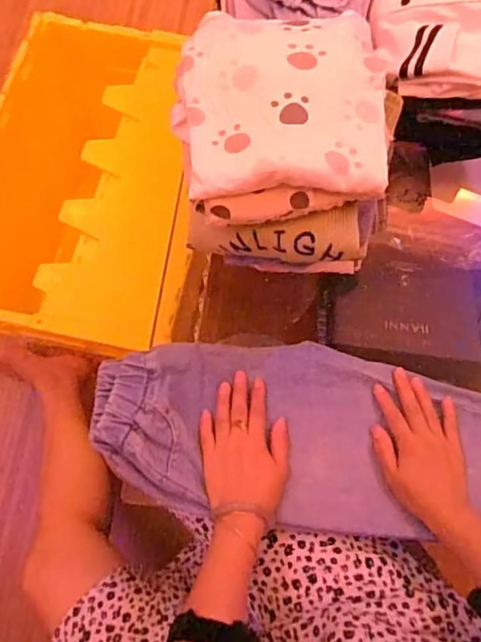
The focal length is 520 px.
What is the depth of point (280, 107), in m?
0.46
